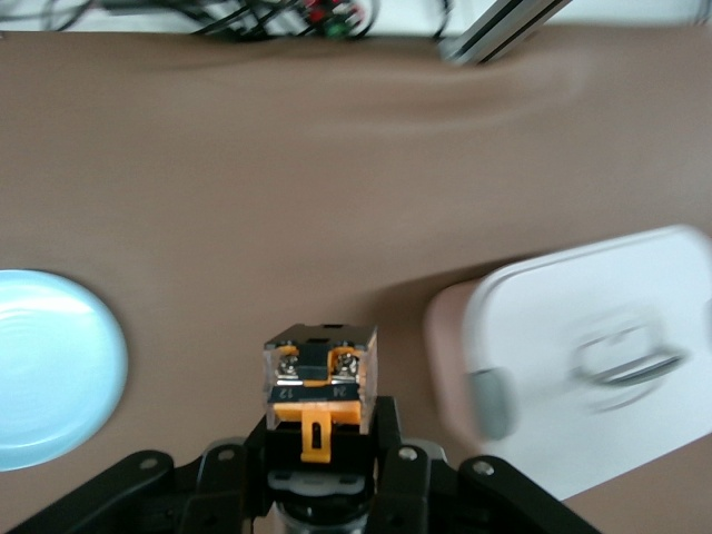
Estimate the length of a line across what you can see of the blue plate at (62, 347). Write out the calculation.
True size ≈ 16.8 cm
Edge pixels: (63, 278), (63, 453)
Size in pixels = 453 − 278 = 175 px
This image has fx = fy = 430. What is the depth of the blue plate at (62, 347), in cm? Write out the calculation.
Distance from the camera = focal length × true size ÷ size in pixels = 430 × 16.8 ÷ 175 = 41.3 cm
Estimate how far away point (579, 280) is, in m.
0.421
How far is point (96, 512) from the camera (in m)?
0.093
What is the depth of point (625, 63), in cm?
64.1
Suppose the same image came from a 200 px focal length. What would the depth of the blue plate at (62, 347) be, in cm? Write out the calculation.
Distance from the camera = focal length × true size ÷ size in pixels = 200 × 16.8 ÷ 175 = 19.2 cm
